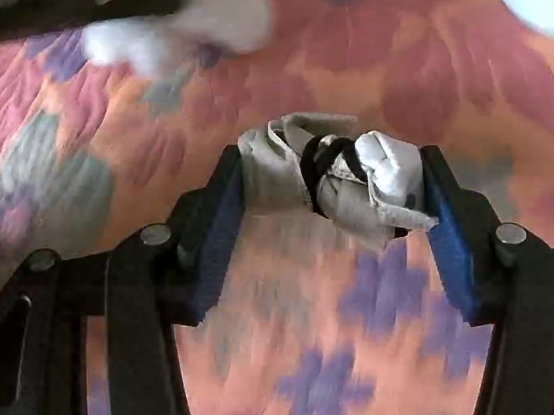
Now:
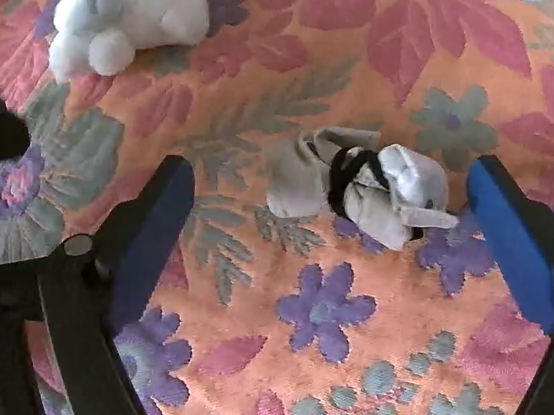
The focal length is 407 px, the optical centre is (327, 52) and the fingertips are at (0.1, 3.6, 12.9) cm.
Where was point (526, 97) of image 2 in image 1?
out of view
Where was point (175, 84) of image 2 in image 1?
[167, 127]
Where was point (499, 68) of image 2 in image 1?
[530, 127]
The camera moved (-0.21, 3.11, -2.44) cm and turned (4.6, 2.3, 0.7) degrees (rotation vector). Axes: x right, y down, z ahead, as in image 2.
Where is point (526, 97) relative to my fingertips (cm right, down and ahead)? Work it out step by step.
Match in image 1: out of view, so can't triangulate
Estimated depth ≈ 14.9 cm
Right of the camera ≈ 8.0 cm
Down from the camera ≈ 1.8 cm
Offset = (right, down, depth) - fingertips = (8.0, 1.8, 14.9) - (0.1, 3.6, 12.9) = (7.9, -1.8, 2.0) cm
Between the fingers? no
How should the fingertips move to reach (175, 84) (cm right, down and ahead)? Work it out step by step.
Match in image 1: (167, 127)
Lens distortion: significant, but it mostly cancels in the depth
Corrected for the turn = (167, 127) rotated by (-4.6, -2.3, -0.7) degrees = (146, 165)
Disparity in y = 165 - 84 = 81 px
Pixels from centre = 165 - 52 = 113 px
Depth = (focal length × move down - pixels from centre × move ahead) / disparity = (407 × 3.11 - 113 × (-2.44)) / 81 = (1265.77 - (-275.72)) / 81 = 1541.49 / 81 = 19.0 cm
Right of the camera ≈ -7.5 cm
Down from the camera ≈ 1.6 cm
Offset = (right, down, depth) - fingertips = (-7.5, 1.6, 19.0) - (0.1, 3.6, 12.9) = (-7.6, -2.0, 6.1) cm
Between the fingers? no
